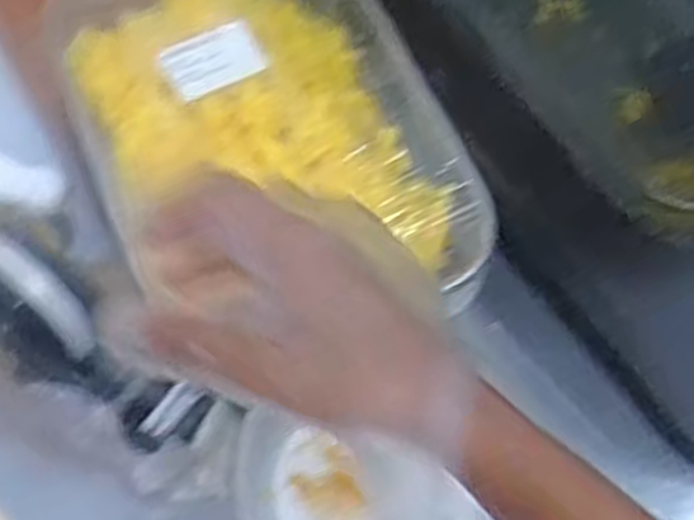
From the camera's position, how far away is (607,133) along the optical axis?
2.405 feet

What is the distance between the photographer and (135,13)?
2.128 ft

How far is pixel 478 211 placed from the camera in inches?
24.32

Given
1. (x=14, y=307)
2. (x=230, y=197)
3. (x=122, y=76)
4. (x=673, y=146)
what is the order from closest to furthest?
1. (x=230, y=197)
2. (x=14, y=307)
3. (x=122, y=76)
4. (x=673, y=146)

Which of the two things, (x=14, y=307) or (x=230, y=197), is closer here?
(x=230, y=197)

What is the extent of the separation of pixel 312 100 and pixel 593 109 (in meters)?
0.227

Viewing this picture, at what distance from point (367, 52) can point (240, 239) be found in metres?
0.360

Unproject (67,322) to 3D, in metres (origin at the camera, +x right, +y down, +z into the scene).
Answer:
(-0.139, 0.031, 0.471)

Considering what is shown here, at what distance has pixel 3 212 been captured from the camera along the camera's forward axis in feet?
1.729

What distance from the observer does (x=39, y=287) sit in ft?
1.537

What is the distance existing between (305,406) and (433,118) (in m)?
0.365

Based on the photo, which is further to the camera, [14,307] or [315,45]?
[315,45]

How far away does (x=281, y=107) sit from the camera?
24.43 inches

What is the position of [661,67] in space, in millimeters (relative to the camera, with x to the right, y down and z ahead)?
(216, -133, 743)

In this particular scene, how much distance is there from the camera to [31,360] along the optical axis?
0.498 meters

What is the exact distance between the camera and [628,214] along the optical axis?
0.664m

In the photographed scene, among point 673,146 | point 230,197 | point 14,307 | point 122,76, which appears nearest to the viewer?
point 230,197

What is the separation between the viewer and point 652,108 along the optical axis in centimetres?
73.4

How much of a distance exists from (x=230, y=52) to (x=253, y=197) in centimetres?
29.6

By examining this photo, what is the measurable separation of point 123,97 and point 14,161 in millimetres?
83

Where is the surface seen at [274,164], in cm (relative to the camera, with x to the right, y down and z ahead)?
(-4.6, -5.8, 59.8)

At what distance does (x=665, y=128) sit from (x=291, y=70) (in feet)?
0.908

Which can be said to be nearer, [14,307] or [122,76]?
[14,307]
